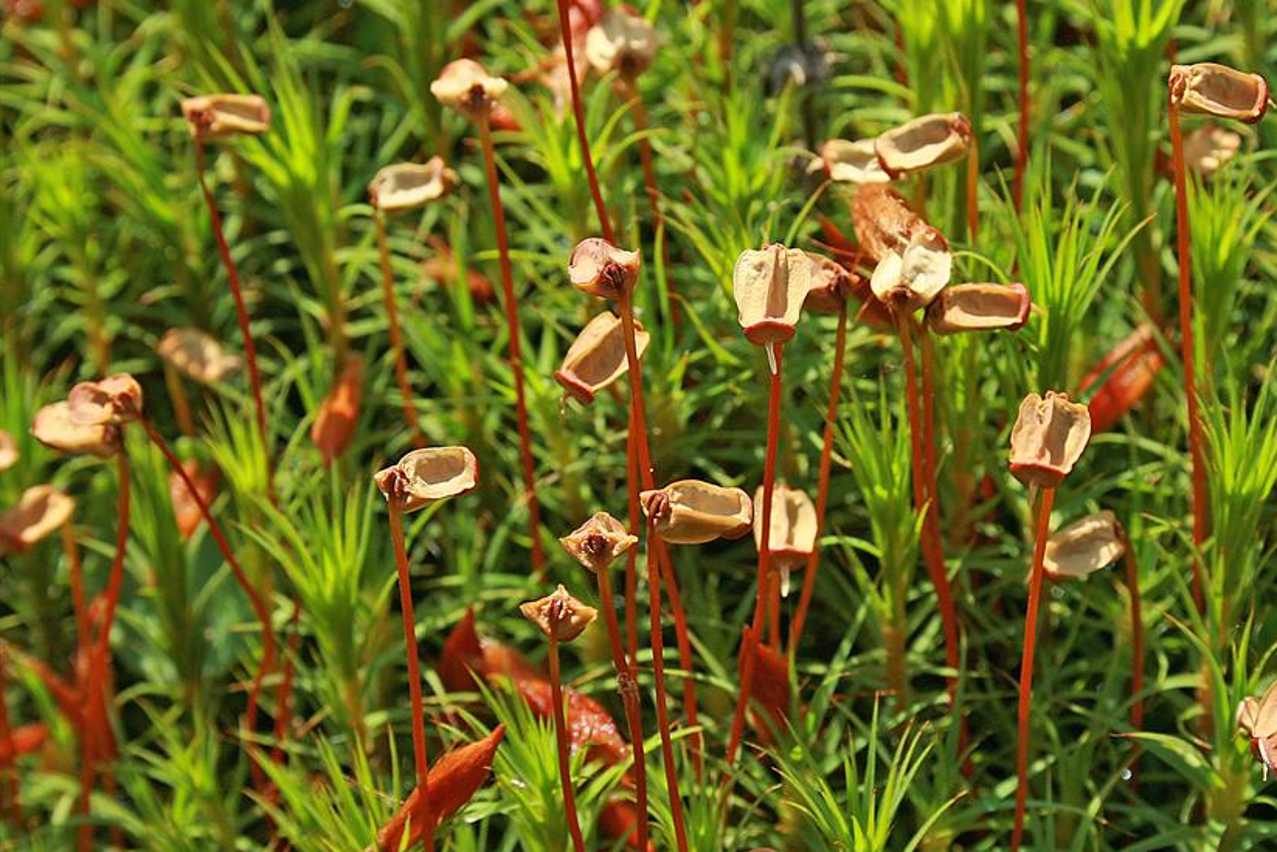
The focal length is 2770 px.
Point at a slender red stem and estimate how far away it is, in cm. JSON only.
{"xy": [1187, 342], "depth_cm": 13.3}
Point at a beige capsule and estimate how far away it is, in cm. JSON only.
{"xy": [699, 512], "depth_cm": 12.1}
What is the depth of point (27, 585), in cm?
15.0
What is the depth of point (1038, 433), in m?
0.118
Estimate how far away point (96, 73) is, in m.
0.165
